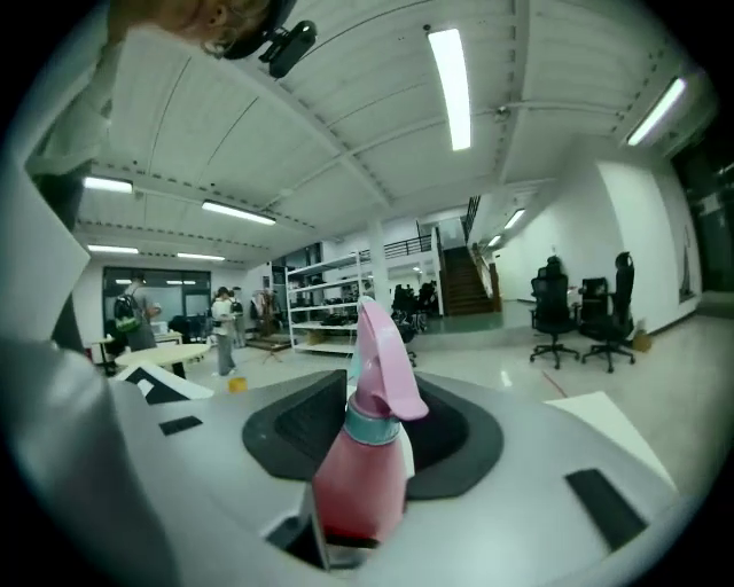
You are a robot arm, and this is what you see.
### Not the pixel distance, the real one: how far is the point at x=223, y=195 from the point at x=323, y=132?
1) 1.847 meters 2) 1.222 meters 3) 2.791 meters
1) 1.847 meters

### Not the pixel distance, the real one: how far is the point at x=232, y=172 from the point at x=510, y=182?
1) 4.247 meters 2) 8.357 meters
1) 4.247 meters

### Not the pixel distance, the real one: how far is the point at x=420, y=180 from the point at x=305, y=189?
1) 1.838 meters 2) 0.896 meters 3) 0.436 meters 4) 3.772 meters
1) 1.838 meters

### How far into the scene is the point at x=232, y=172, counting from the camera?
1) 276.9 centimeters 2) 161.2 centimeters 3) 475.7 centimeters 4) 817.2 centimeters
2) 161.2 centimeters

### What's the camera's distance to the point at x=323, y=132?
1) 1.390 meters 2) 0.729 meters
1) 1.390 meters

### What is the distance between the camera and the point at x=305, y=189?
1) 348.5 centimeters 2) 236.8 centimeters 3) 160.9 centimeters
2) 236.8 centimeters

